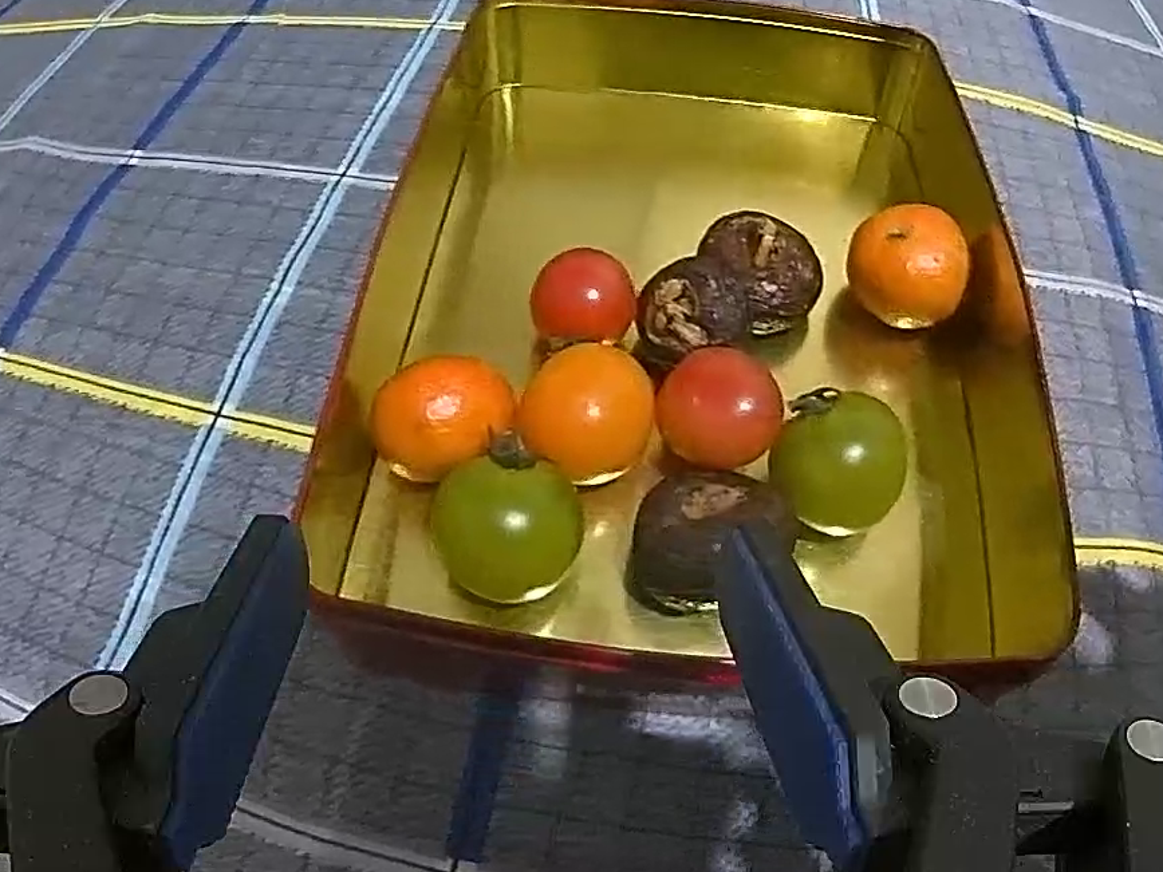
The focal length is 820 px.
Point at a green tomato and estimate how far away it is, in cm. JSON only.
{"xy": [507, 529], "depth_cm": 18.3}
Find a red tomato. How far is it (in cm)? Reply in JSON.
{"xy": [717, 405], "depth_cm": 20.0}
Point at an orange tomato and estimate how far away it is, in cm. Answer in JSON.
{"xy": [587, 411], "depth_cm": 20.4}
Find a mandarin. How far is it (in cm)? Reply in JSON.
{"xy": [442, 415], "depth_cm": 19.9}
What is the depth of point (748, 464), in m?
0.20
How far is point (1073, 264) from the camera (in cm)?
26.1
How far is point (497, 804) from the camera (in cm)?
17.0
